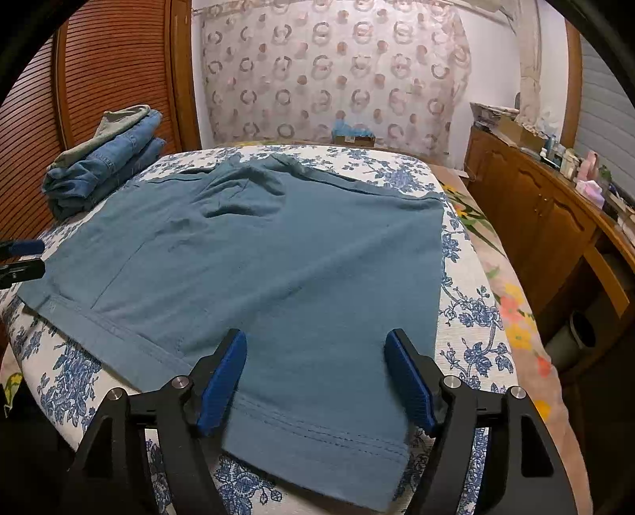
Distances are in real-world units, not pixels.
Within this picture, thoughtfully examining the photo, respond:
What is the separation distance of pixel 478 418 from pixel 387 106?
7.086 feet

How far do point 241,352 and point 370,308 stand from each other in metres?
0.087

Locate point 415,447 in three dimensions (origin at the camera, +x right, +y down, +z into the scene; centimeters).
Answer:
(4.9, 9.3, 9.1)

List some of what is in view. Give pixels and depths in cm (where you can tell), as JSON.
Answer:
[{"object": "patterned curtain", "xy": [338, 71], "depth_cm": 160.0}, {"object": "slatted wooden door", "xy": [99, 71]}, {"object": "grey-green garment", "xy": [98, 139]}, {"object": "wooden sideboard", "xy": [549, 222]}]

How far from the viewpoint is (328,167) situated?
35.2cm

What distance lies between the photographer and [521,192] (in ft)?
3.545

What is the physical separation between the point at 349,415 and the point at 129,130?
527mm

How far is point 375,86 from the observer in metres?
1.636

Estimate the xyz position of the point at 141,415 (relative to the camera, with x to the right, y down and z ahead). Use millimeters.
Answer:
(-59, 52, 56)

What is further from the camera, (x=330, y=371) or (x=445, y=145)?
(x=445, y=145)

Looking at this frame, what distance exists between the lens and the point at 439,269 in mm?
194

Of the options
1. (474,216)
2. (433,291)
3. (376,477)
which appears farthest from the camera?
(474,216)

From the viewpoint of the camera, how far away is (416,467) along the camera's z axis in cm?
8.3

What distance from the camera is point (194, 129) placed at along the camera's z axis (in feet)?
6.176

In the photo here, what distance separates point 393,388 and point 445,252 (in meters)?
0.148

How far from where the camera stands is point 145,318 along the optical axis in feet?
0.457

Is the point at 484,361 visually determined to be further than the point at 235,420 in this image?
Yes

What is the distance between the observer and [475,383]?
11.9 centimetres
